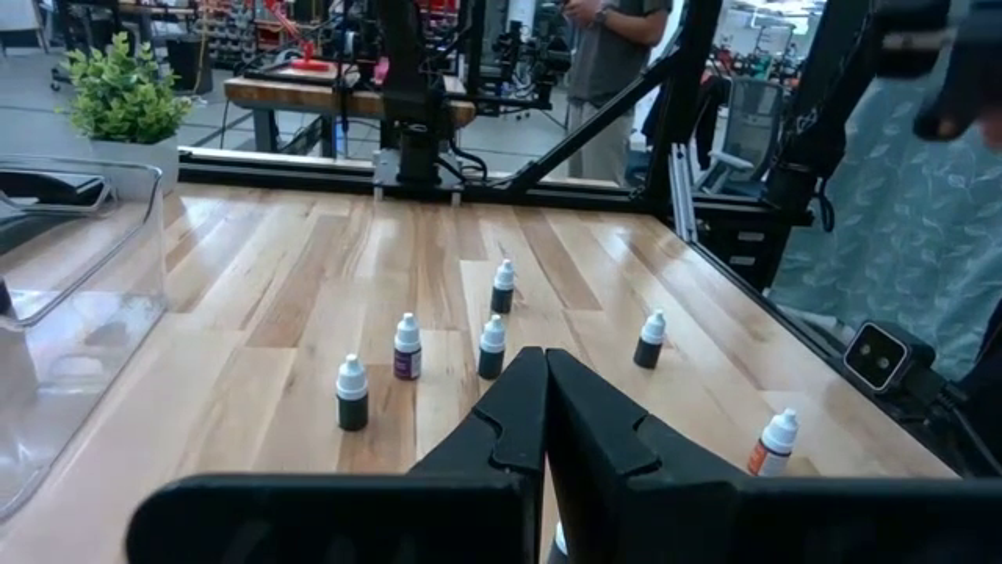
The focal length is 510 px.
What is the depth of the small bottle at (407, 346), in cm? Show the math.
Real size ≈ 4.8 cm
Opposite edges: (407, 314), (407, 379)
Size in the image = 379 − 314 = 65 px
Depth = focal length × real size ÷ size in the image = 510 × 4.8 ÷ 65 = 37.7 cm
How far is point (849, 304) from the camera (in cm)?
195.3
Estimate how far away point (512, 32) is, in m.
2.922
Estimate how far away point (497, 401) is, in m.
0.078
